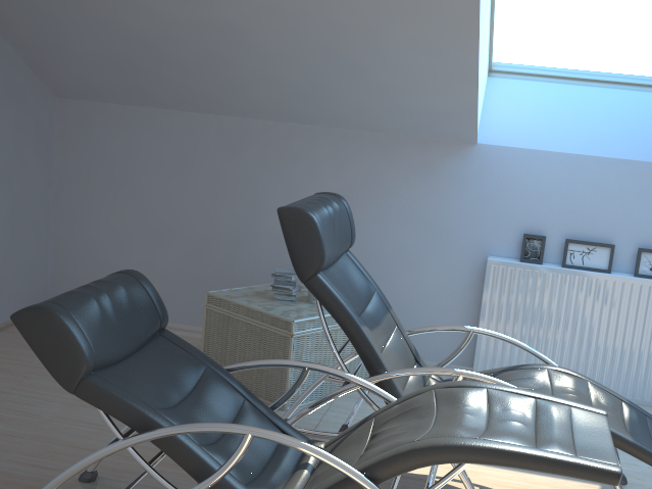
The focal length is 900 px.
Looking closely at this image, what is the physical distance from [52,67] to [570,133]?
331 cm

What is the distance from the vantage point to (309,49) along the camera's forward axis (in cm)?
502

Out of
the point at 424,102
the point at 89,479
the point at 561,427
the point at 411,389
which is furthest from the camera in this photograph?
the point at 424,102

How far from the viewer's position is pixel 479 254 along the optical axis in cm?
581

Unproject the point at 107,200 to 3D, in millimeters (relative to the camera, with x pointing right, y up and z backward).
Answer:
(-1510, 303, -6323)

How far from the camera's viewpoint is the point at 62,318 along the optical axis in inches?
118

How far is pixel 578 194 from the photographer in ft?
18.4

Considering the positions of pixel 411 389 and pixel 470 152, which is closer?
pixel 411 389

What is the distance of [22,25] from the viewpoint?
539 centimetres

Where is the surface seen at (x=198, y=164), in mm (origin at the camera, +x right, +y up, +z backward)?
(-858, 535, -6140)

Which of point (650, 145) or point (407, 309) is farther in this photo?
point (407, 309)

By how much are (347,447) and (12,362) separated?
9.00 ft

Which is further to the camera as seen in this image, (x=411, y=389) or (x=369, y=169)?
(x=369, y=169)

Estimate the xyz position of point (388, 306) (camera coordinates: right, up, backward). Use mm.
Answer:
(304, -304, -4397)

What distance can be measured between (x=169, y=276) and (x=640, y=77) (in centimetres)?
338

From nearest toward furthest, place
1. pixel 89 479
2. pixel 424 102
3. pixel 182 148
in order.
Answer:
pixel 89 479, pixel 424 102, pixel 182 148

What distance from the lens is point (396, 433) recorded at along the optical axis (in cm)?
313

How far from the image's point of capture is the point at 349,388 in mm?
3791

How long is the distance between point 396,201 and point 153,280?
1797 mm

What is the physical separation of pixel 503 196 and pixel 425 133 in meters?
0.64

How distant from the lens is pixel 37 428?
4402 millimetres

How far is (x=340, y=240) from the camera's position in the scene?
4.23 metres

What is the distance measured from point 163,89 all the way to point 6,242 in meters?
1.42
